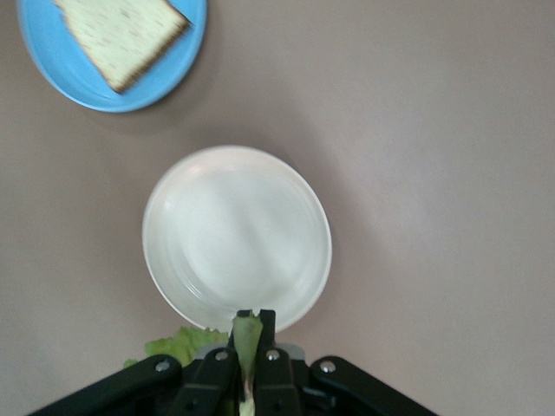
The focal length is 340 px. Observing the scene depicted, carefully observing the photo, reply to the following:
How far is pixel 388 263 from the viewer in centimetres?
34.4

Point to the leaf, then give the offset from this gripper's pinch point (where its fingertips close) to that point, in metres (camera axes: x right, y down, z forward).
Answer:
(249,333), offset (-0.001, -0.010, -0.030)

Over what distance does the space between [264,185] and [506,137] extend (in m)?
0.234

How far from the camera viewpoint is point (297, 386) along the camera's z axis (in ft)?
0.342

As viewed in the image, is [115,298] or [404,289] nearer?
[404,289]

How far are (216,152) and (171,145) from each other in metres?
0.063

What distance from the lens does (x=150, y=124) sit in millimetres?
363

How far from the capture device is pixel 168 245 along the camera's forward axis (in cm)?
36.9

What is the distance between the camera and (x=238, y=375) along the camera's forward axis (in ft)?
0.389

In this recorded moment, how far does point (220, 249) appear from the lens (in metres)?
0.366

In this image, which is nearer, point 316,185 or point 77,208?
point 316,185

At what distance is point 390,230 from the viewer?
1.113 ft

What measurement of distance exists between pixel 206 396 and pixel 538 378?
0.392m

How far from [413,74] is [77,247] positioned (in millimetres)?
417

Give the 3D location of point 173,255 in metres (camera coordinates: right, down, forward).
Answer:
(-0.117, 0.051, 0.371)

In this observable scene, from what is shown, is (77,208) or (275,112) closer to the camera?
(275,112)

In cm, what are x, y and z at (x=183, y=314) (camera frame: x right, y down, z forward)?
(-10.3, 11.3, 36.0)

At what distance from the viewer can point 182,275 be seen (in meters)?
0.372
